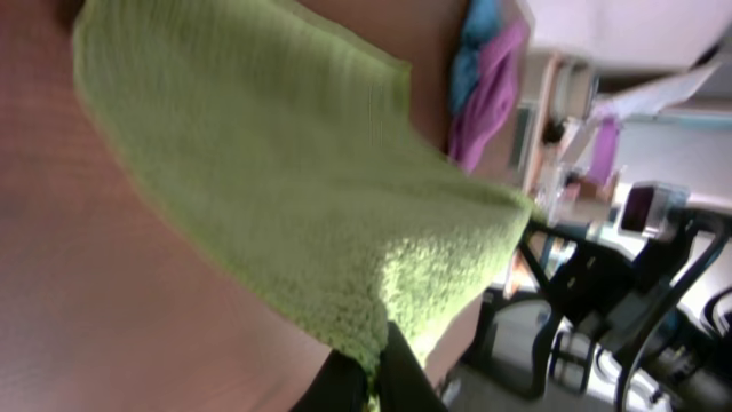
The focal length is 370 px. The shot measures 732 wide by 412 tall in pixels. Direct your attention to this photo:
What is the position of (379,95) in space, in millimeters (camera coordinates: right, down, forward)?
(10, -112, 373)

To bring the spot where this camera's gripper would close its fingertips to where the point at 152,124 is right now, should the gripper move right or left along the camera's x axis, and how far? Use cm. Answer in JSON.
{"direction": "left", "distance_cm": 11.6}

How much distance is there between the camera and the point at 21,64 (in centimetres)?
15.4

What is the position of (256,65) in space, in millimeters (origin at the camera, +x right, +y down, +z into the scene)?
(-77, -97, 253)

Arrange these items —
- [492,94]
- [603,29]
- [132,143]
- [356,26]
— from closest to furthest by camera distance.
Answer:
[132,143], [356,26], [492,94], [603,29]

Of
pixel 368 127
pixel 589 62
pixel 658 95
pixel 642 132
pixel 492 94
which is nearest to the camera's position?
pixel 368 127

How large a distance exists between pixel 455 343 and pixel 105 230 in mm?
822

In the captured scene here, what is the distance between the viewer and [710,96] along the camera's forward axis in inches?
61.86

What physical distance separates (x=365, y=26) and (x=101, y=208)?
0.261 m

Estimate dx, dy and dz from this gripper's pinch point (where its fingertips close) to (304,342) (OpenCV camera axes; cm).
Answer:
(-6.2, 10.0, 27.1)

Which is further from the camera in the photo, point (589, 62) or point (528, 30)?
point (589, 62)

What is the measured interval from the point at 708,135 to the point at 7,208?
115.60 inches

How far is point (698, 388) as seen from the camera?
24.9 centimetres

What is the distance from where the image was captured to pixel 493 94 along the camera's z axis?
20.74 inches

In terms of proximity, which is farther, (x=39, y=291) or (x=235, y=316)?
(x=235, y=316)

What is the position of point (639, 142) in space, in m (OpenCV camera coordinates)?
(1.711, -0.407, 2.319)

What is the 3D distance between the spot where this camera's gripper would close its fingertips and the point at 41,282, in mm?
174

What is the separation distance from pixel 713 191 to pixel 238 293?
9.839 ft

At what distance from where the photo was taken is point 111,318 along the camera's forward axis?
20.5 centimetres

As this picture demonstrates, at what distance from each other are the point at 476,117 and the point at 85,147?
475 mm

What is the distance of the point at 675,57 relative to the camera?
1.040m

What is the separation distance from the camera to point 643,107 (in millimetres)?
1525

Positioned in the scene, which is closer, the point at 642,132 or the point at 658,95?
the point at 658,95

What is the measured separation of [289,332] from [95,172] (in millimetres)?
217

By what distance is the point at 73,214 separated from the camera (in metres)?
0.180

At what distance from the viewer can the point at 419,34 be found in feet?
1.395

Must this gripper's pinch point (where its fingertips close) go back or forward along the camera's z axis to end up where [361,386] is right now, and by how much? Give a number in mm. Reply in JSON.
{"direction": "back", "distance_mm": 32}
